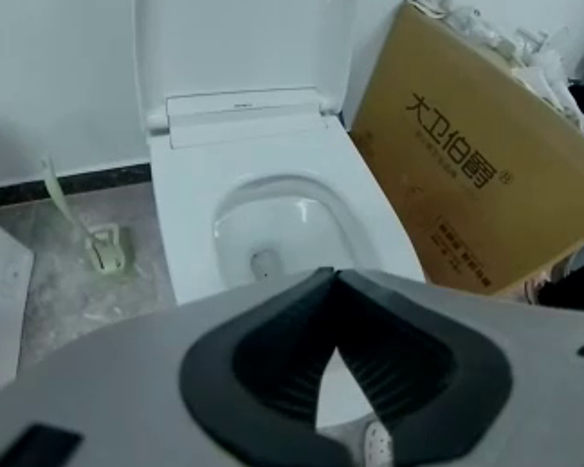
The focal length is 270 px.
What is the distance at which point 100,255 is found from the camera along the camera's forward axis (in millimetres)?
666

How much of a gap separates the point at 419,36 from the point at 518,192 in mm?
509

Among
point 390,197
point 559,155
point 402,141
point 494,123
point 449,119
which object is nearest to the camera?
point 559,155

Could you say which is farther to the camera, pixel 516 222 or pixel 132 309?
pixel 132 309

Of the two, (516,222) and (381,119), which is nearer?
(516,222)

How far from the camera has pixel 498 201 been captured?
557 millimetres

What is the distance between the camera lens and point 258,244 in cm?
62.3

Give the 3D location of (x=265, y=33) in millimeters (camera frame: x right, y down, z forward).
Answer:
(-57, -335, 381)

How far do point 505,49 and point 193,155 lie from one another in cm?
90.3

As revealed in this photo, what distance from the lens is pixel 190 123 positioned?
17.08 inches

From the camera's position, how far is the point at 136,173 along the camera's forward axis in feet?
2.670

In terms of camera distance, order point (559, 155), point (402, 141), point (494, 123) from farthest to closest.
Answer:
1. point (402, 141)
2. point (494, 123)
3. point (559, 155)

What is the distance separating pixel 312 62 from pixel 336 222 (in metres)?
0.325

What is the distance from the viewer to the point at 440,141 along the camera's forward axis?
2.109ft

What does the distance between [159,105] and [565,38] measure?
5.498 ft

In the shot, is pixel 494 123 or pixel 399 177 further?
pixel 399 177

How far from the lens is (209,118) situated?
1.443ft

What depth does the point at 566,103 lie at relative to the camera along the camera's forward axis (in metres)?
0.380

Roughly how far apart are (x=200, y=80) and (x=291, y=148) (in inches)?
7.95

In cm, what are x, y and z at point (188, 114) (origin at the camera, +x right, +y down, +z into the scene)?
(-18.2, -19.0, 42.2)

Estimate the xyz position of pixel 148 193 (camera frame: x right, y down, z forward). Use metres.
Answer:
(-0.454, -0.103, 0.831)

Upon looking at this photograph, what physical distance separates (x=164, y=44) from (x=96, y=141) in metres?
0.476

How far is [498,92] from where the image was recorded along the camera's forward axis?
44.4 cm
